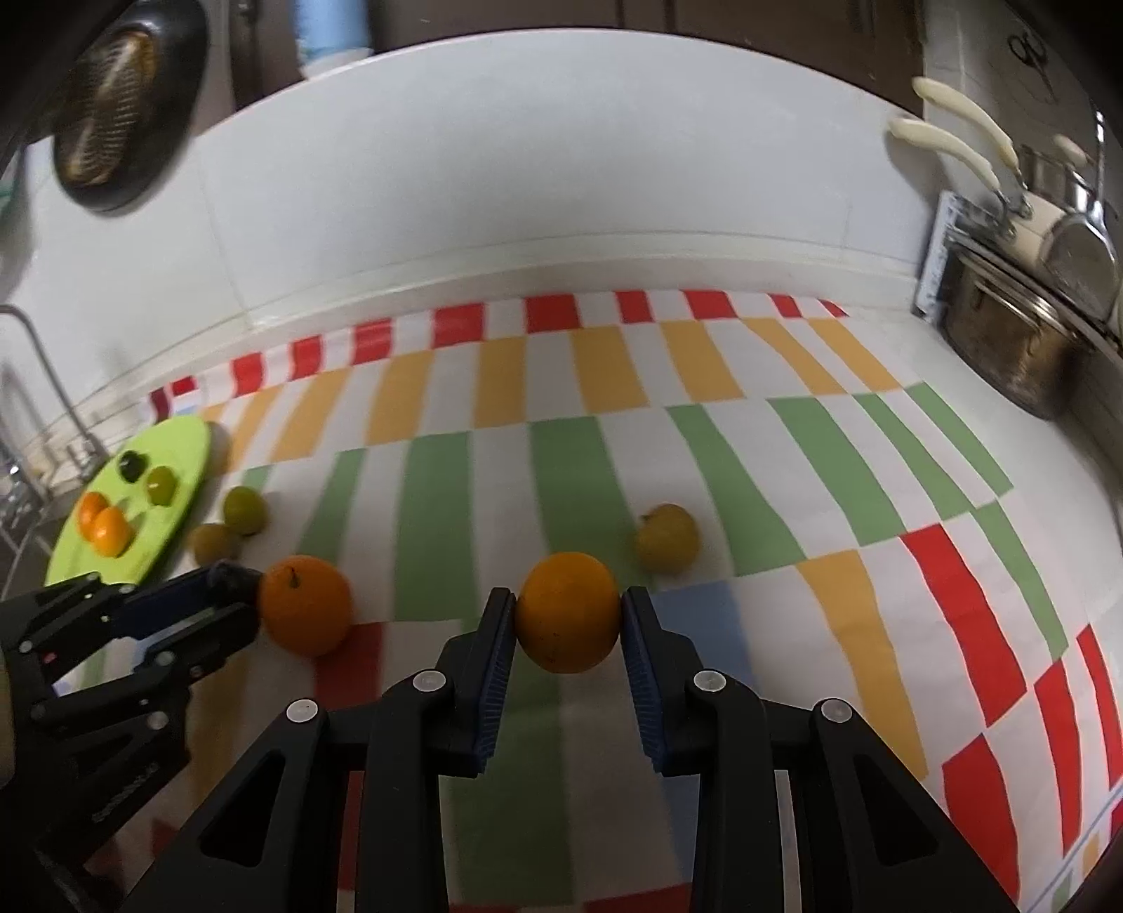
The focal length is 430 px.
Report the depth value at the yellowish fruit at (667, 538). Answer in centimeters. The camera is 15.7 centimeters from the yellowish fruit at (667, 538).
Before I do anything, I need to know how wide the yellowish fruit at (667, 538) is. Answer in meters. It measures about 0.025 meters.
